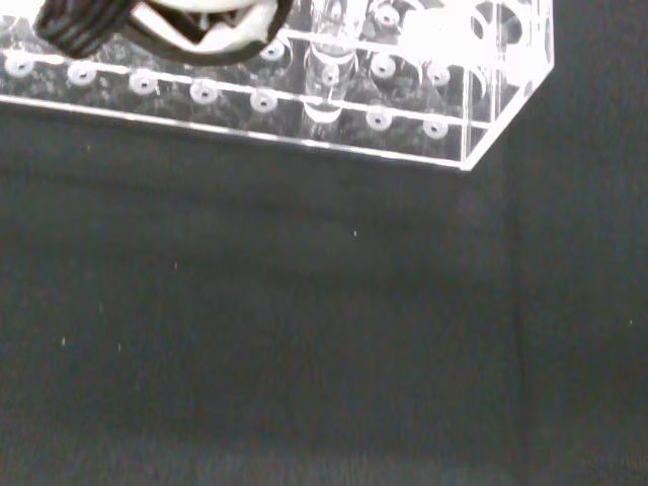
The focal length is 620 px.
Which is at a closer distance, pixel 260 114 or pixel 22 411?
pixel 22 411

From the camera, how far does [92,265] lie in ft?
0.747

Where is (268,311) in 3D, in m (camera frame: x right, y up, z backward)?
(-0.022, -0.025, -0.230)

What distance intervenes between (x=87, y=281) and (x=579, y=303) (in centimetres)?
18.8

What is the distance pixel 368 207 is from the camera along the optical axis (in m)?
0.248

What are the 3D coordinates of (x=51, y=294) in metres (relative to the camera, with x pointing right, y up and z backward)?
(-0.099, -0.018, -0.223)

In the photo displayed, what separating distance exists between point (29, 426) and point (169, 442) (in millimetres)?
46

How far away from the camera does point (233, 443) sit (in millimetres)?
215

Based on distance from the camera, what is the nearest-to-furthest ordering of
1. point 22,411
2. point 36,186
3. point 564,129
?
point 22,411, point 36,186, point 564,129

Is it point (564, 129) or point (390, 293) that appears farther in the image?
point (564, 129)

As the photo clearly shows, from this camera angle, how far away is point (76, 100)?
0.804 ft

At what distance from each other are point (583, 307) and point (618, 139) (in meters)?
0.080

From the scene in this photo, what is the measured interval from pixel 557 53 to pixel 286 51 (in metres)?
0.125

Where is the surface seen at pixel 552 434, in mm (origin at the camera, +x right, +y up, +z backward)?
(83, -70, -230)

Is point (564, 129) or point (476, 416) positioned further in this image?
point (564, 129)

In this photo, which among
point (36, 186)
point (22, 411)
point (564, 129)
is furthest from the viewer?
point (564, 129)

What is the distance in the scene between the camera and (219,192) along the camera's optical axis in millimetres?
242

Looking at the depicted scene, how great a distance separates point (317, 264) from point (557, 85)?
0.137 metres

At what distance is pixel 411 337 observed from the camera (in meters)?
0.234

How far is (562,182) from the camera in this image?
0.860 ft

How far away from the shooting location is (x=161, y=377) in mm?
219

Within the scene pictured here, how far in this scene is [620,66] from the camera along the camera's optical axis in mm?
284

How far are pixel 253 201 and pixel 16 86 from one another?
10.2 centimetres
